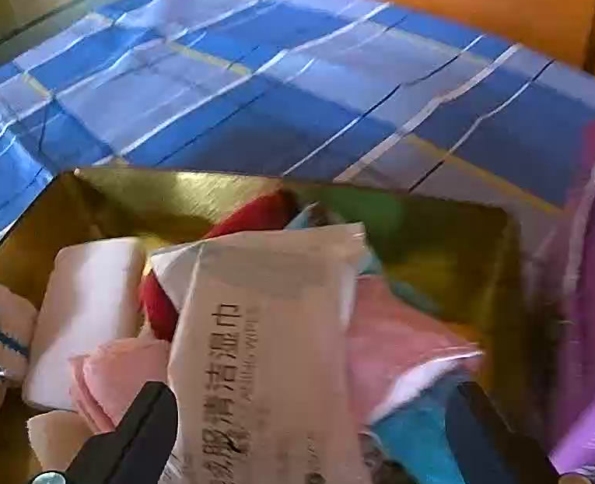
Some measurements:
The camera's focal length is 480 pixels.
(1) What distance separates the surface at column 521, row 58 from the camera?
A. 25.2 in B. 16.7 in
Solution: B
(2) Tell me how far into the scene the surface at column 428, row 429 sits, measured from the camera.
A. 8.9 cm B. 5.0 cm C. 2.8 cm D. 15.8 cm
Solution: D
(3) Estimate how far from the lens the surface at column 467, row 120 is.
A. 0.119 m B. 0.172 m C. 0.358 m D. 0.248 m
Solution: C
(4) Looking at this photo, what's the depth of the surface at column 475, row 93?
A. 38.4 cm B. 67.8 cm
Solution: A
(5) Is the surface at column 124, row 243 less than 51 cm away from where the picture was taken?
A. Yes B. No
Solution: A
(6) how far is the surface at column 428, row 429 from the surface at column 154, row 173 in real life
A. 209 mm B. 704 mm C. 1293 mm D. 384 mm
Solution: A
